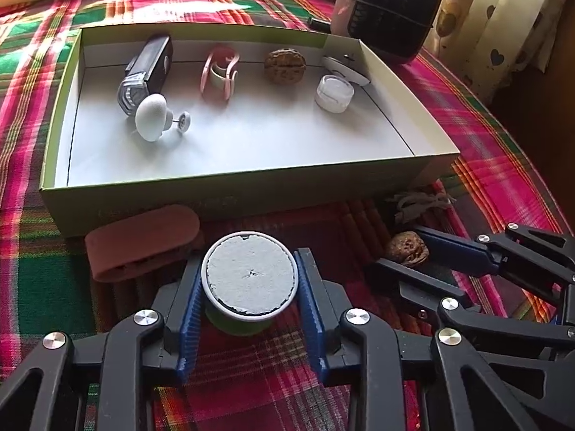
Depth check: which is nearer the camera, the pink case or the black remote?
1) the pink case
2) the black remote
Answer: 1)
Depth check: which is nearer the camera, the open cardboard box or the grey-white lid?
1) the grey-white lid
2) the open cardboard box
Answer: 1)
Depth check: which is nearer the camera, the white knob or the pink clip?
1) the pink clip
2) the white knob
Answer: 2)
Can you estimate how wide the pink case actually is?
1) 4.2 centimetres
2) 2.3 centimetres
Answer: 2)
